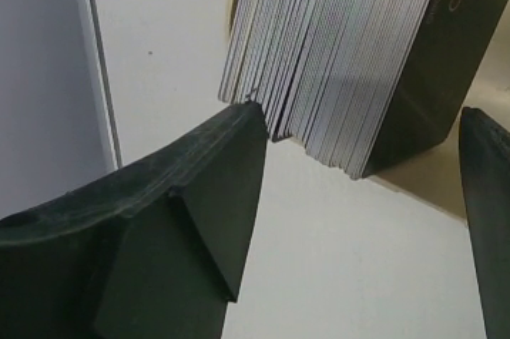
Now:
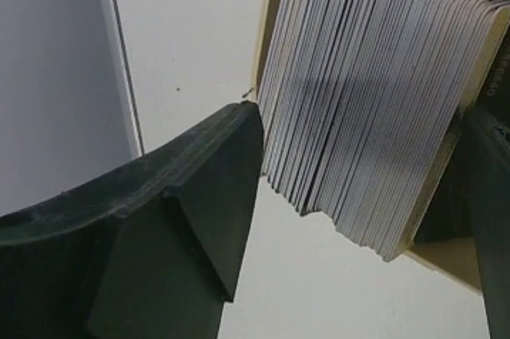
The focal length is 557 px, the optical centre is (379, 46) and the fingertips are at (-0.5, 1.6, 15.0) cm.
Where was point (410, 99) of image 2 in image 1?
[374, 16]
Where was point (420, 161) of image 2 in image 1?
[384, 78]
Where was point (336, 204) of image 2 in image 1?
[306, 128]
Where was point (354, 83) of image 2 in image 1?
[323, 5]
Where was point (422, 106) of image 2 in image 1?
[385, 21]
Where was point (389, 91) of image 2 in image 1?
[356, 11]
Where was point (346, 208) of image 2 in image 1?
[315, 131]
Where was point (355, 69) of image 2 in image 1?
out of view
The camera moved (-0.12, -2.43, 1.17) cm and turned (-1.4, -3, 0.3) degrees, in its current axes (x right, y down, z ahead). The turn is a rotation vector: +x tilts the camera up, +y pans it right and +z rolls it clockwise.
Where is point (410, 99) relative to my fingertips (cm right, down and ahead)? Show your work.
Match in image 1: (374, 16)
Lens distortion: small
Without the rotation = (374, 16) rotated by (1.4, 3, -0.3) degrees = (403, 2)
Disparity in y = 2 − 99 = -97 px
Pixels from centre = 2 − 46 = -44 px
Depth = (focal length × move down − pixels from centre × move ahead) ÷ disparity = (557 × (-2.43) − (-44) × 1.17) ÷ (-97) = (-1353.51 − (-51.48)) ÷ (-97) = -1302.03 ÷ (-97) = 13.4 cm
Right of the camera = (x − centre x) × depth ÷ focal length = (410 − 379) × 13.4 ÷ 557 = 0.7 cm
Down from the camera = (y − centre y) × depth ÷ focal length = (99 − 46) × 13.4 ÷ 557 = 1.3 cm
From the fingertips = (right, down, depth) − fingertips = (0.7, 1.3, 13.4) − (-0.5, 1.6, 15.0) = (1.2, -0.3, -1.6) cm
Between the fingers? maybe
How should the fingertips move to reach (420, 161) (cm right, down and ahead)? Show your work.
Match in image 1: (384, 78)
Lens distortion: small
Without the rotation = (384, 78) rotated by (1.4, 3, -0.3) degrees = (413, 64)
Disparity in y = 64 − 161 = -97 px
Pixels from centre = 64 − 46 = 18 px
Depth = (focal length × move down − pixels from centre × move ahead) ÷ disparity = (557 × (-2.43) − 18 × 1.17) ÷ (-97) = (-1353.51 − 21.06) ÷ (-97) = -1374.57 ÷ (-97) = 14.2 cm
Right of the camera = (x − centre x) × depth ÷ focal length = (420 − 379) × 14.2 ÷ 557 = 1.0 cm
Down from the camera = (y − centre y) × depth ÷ focal length = (161 − 46) × 14.2 ÷ 557 = 2.9 cm
From the fingertips = (right, down, depth) − fingertips = (1.0, 2.9, 14.2) − (-0.5, 1.6, 15.0) = (1.5, 1.3, -0.8) cm
Between the fingers? yes
